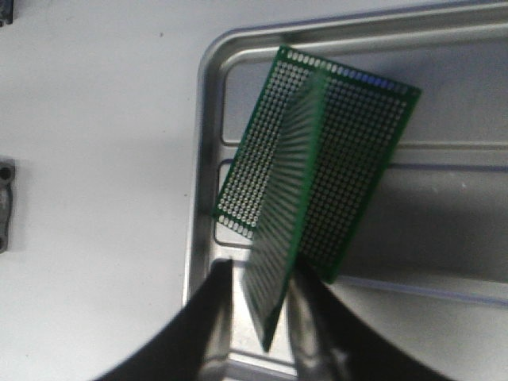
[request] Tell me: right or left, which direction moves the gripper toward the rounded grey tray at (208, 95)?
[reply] left
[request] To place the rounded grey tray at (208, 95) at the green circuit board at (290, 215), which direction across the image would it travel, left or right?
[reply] right
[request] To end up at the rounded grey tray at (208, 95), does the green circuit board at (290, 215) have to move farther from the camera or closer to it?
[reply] farther
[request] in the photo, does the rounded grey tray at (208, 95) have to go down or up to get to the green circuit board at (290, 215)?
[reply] down
